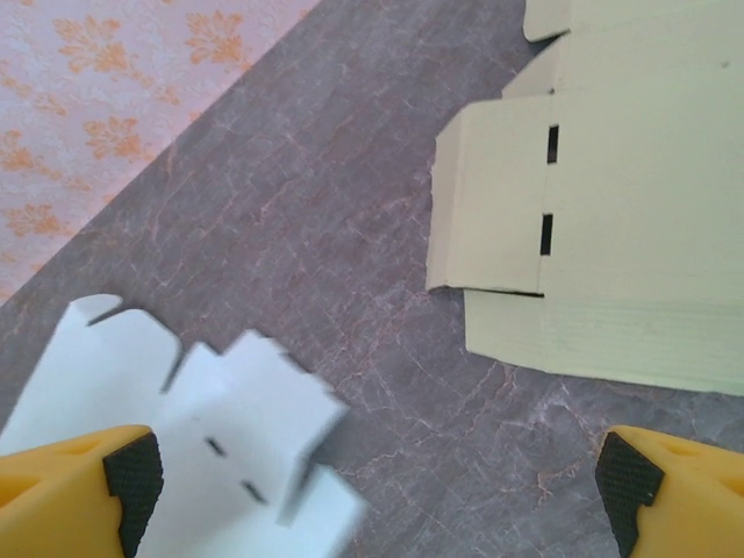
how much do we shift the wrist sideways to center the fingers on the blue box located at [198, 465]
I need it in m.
left 0.127
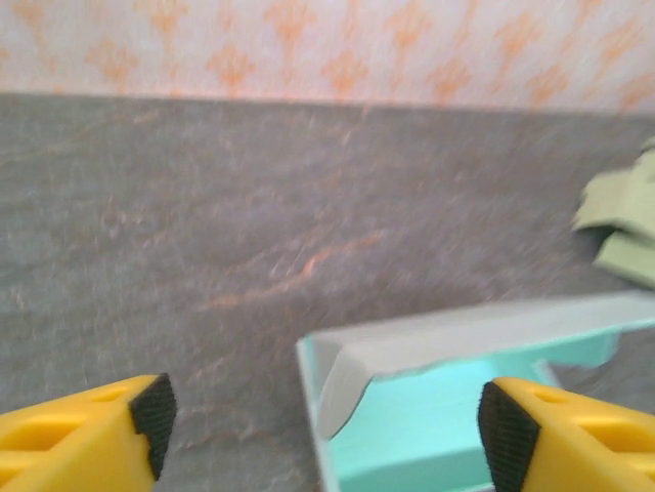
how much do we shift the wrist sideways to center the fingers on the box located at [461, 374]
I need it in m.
right 0.099
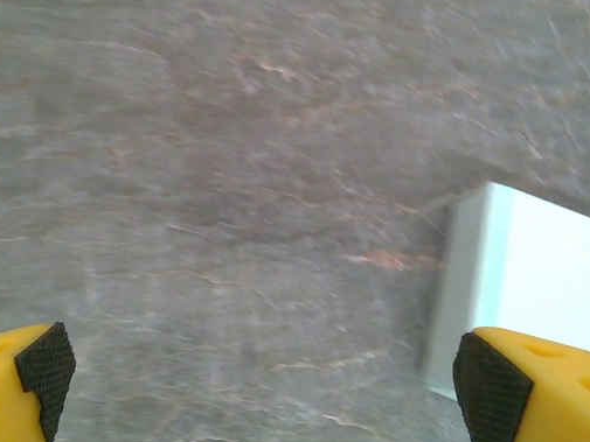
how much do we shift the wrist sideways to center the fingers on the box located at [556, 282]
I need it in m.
right 0.137
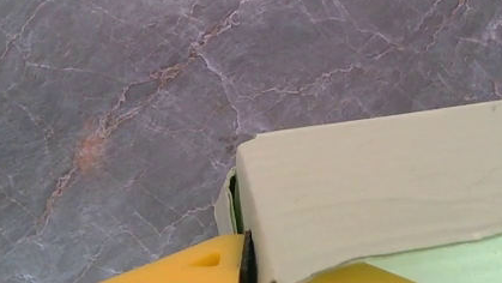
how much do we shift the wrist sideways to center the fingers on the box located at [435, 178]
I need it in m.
right 0.032
